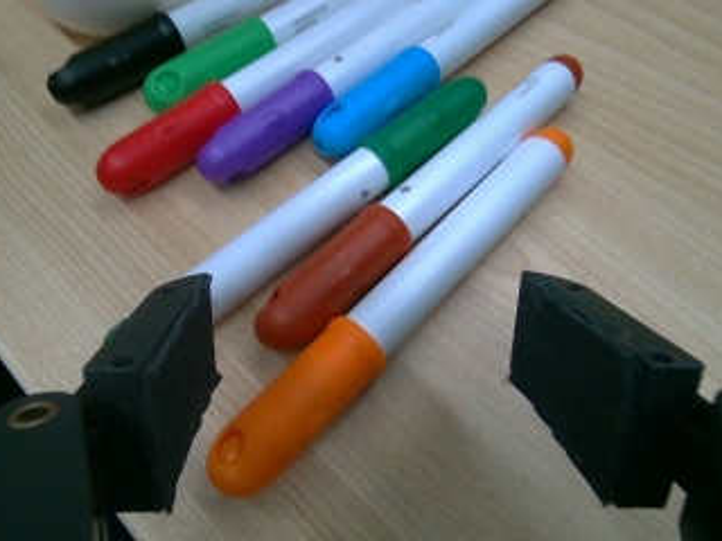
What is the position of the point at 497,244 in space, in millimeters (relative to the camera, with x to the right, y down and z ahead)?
(40, -8, 147)

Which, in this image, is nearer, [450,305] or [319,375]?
[319,375]

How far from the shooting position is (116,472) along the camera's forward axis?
0.06 meters

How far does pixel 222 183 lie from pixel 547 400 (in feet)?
0.34

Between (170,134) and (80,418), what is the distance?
10.5cm

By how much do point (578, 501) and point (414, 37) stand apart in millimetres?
145

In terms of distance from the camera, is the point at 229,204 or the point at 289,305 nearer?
the point at 289,305

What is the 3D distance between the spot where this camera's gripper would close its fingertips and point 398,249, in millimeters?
25

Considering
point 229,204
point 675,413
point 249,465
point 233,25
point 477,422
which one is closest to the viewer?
point 675,413

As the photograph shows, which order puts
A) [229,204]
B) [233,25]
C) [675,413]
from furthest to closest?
[233,25] > [229,204] > [675,413]

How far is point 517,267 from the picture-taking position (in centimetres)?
14.4

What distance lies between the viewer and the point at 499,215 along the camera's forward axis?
137 mm

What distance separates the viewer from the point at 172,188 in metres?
0.15

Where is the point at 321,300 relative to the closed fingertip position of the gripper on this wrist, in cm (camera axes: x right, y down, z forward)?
(-1.0, -0.1, 0.9)

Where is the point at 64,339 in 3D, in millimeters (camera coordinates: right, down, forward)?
(-81, 19, 127)

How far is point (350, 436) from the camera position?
0.12m

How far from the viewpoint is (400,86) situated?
0.503 ft

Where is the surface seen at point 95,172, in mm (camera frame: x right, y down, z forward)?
(-86, -32, 152)

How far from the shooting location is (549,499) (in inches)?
4.61

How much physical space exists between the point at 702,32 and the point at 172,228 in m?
0.20

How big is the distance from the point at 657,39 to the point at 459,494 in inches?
7.06

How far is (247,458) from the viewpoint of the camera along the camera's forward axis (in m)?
0.10

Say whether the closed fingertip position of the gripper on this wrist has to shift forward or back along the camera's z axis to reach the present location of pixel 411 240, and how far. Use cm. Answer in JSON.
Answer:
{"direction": "forward", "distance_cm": 2.0}

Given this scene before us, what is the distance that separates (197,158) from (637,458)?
0.418ft

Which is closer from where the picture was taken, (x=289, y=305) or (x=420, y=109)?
(x=289, y=305)

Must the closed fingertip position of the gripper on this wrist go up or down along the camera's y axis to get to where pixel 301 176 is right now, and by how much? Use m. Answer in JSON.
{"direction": "up", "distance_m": 0.038}

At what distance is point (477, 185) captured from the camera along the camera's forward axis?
0.463ft
